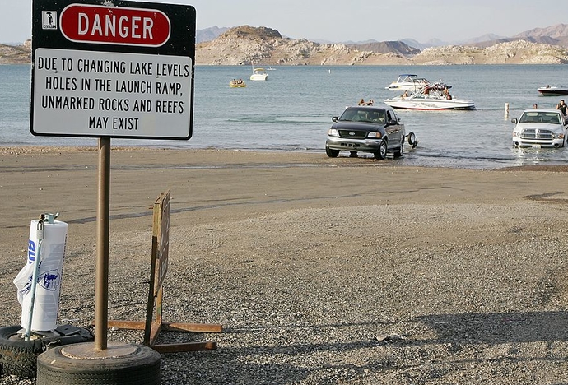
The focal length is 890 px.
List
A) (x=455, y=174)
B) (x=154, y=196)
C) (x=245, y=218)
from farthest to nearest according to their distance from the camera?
(x=455, y=174) → (x=154, y=196) → (x=245, y=218)

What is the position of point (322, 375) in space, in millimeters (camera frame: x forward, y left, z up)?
(5838, -252, -1205)

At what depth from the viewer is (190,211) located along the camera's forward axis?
14.4 meters

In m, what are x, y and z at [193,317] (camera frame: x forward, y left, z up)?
(7.30, 0.74, -1.03)

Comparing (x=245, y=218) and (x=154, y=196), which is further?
(x=154, y=196)

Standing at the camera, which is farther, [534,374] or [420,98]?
[420,98]

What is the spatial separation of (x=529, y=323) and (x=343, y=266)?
2584mm

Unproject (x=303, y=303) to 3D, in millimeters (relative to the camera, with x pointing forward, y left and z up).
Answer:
(7865, -171, -981)

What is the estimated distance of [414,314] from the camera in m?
7.55

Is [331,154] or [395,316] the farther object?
[331,154]

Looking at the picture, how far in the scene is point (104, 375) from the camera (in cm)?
509

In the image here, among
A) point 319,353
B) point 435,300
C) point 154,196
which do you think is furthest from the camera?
point 154,196

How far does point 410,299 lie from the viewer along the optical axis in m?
8.07

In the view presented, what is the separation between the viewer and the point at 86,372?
5087 mm

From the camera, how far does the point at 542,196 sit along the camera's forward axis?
17562 millimetres

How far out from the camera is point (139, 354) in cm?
542

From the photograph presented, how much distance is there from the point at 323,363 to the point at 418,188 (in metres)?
12.8

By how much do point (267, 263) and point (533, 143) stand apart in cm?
2437

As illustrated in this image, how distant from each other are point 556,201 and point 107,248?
12.6 meters

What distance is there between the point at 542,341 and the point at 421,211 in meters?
7.30

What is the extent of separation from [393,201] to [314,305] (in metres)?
8.77

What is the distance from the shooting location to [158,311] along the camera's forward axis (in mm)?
6587

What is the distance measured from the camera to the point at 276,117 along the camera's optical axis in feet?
180
